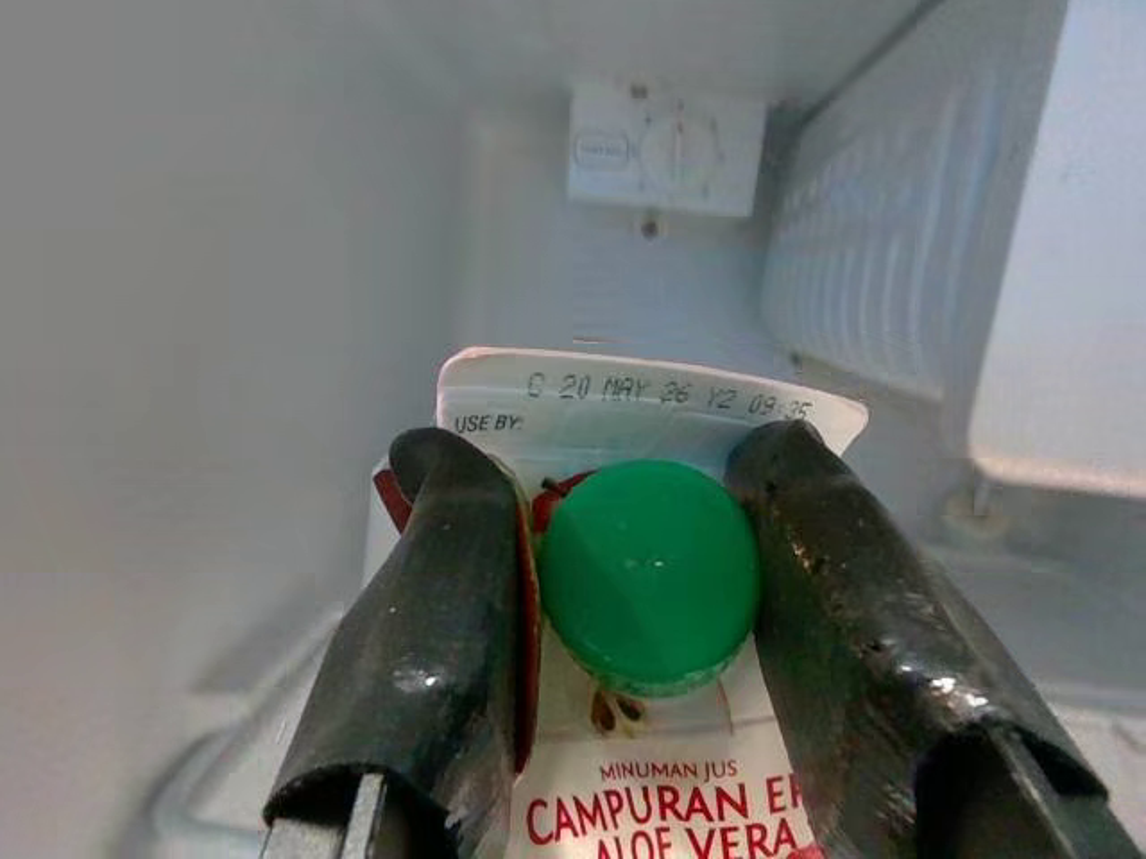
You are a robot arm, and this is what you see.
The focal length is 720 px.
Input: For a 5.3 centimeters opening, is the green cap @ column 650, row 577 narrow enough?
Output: Yes
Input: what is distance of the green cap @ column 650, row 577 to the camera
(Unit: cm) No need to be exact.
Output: About 8 centimeters
